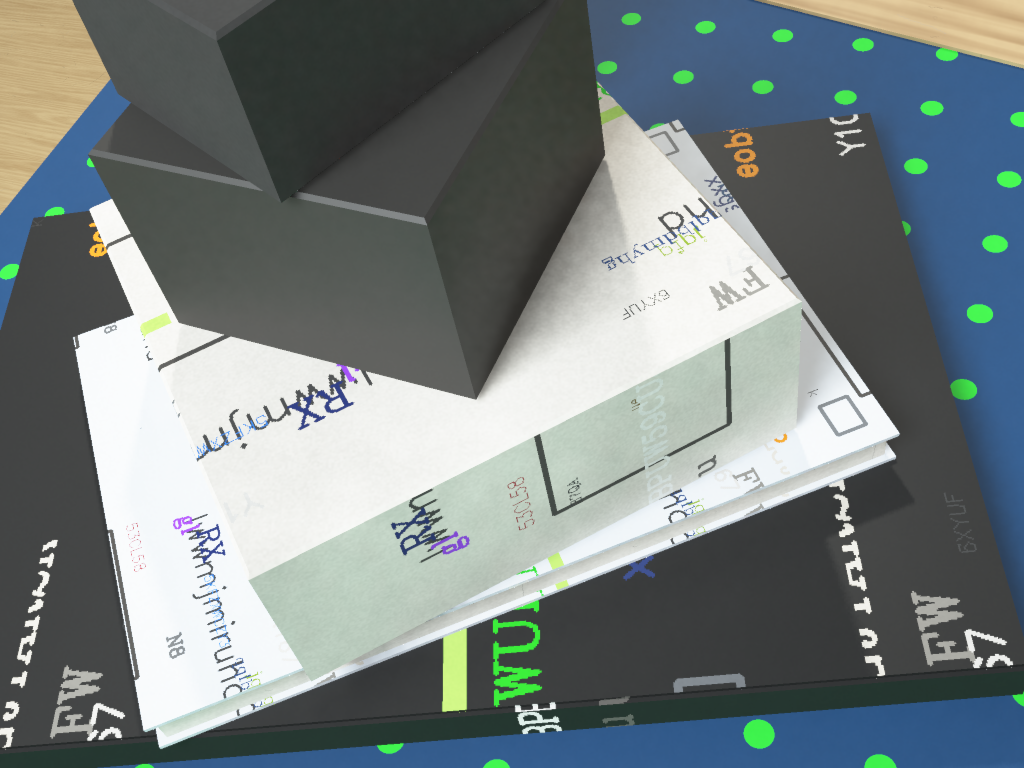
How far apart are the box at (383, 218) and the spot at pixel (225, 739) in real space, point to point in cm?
roughly 12.7 cm

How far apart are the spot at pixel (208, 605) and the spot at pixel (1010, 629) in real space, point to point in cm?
roughly 16.9 cm

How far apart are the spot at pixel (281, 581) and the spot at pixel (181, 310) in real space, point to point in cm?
roughly 6.5 cm

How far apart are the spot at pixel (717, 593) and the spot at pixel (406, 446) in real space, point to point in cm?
roughly 7.9 cm

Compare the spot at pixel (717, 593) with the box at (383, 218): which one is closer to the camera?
Should be the box at (383, 218).

